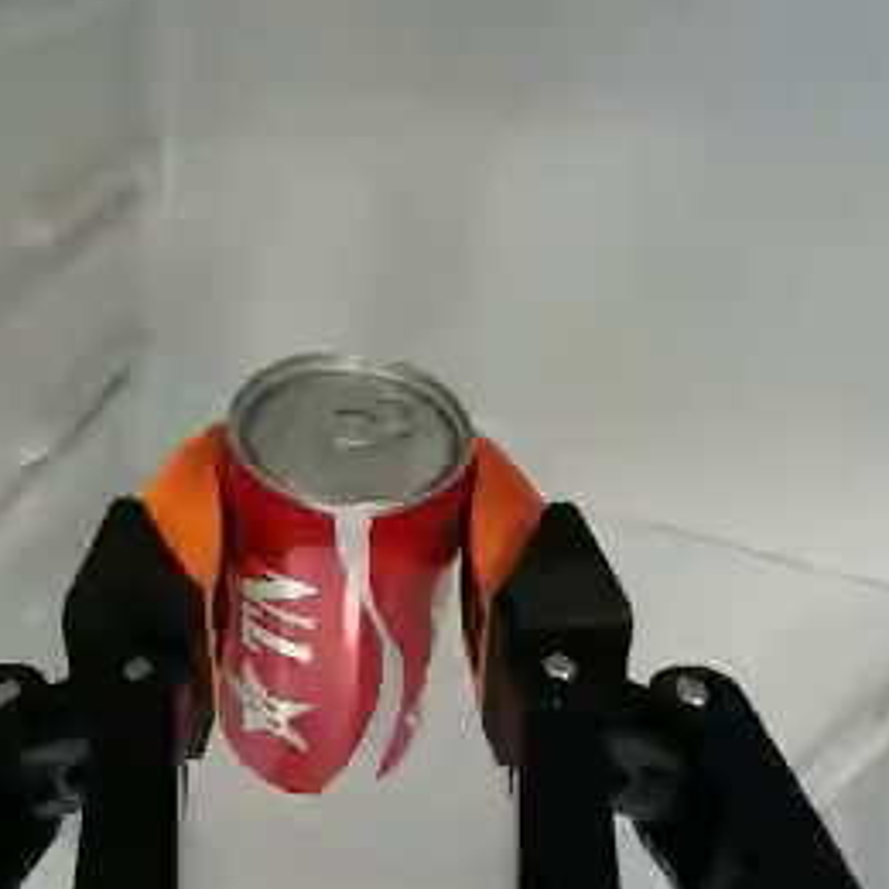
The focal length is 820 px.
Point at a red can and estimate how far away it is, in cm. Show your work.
Pixel: (347, 456)
Opposite edges: (339, 775), (350, 358)
Apparent size = sqrt((350 - 339)^2 + (775 - 358)^2) = 417 px
Physical size ≈ 9.8 cm
Distance = focal length * physical size / apparent size = 820 * 9.8 / 417 = 19.3 cm
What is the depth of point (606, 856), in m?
0.099
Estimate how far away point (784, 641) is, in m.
0.365
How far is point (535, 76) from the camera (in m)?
0.286
